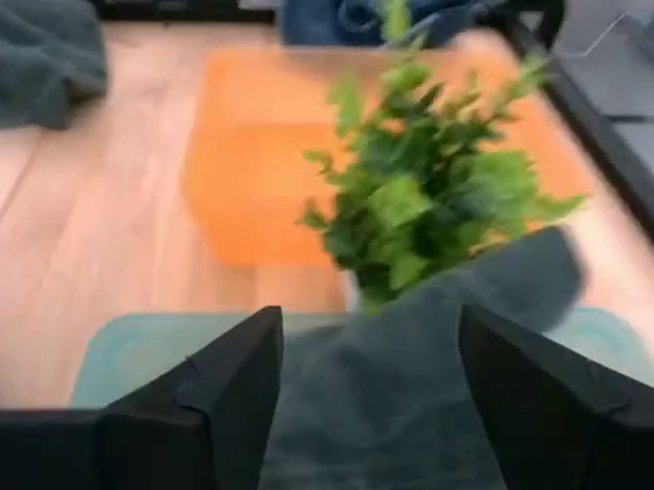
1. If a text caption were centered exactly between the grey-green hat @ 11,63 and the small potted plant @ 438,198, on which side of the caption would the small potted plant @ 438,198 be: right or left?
right
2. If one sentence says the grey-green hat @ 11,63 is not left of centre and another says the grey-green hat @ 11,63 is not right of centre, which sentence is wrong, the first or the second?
the first
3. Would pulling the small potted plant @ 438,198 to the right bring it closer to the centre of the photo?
no
